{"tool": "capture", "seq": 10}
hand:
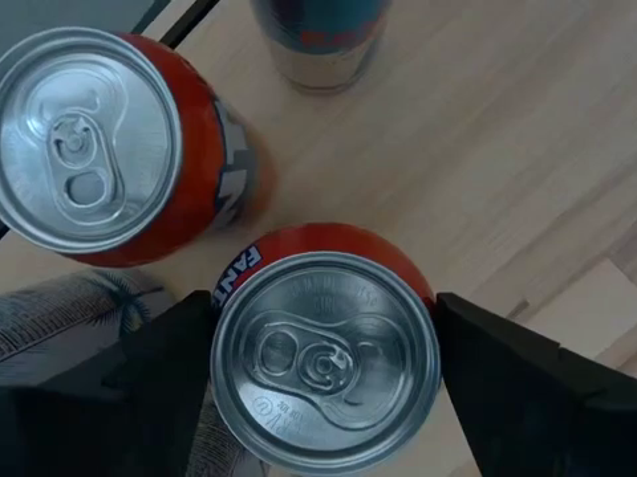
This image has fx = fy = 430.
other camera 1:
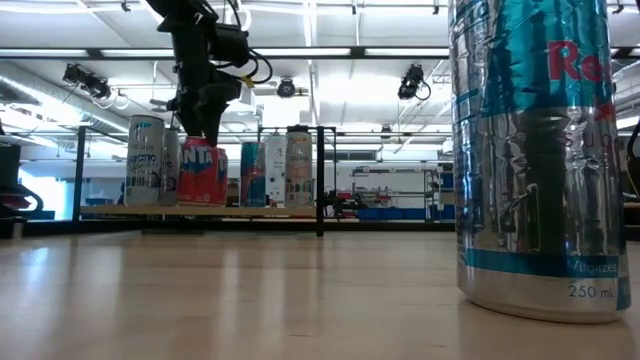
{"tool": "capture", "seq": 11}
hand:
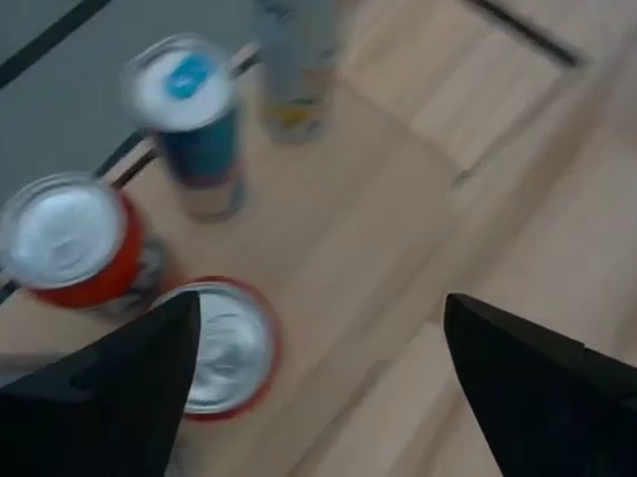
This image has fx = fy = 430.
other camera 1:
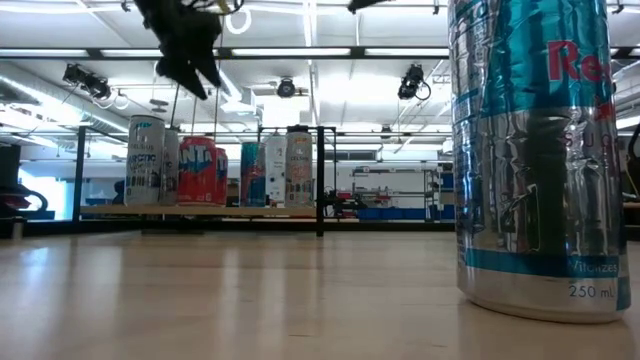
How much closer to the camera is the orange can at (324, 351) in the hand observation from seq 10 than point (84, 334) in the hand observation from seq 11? 19.5cm
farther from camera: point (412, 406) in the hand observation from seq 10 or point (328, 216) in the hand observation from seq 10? point (328, 216) in the hand observation from seq 10
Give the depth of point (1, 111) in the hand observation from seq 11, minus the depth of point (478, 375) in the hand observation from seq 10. 117.7cm
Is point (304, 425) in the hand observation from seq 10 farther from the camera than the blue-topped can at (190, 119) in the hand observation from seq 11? no
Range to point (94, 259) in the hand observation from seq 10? 10.1cm
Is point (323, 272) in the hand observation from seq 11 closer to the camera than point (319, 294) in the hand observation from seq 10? no
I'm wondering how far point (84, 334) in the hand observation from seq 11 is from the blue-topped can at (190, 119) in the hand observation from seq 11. 18.2cm
